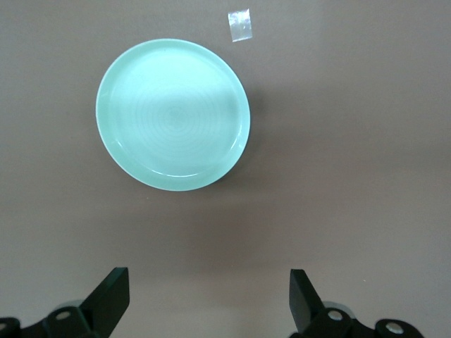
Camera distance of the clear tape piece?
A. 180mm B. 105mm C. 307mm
C.

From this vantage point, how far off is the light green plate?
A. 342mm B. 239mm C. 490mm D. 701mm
A.

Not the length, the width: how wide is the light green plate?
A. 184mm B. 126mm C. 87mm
A.

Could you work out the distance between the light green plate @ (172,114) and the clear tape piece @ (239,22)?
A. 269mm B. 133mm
B.

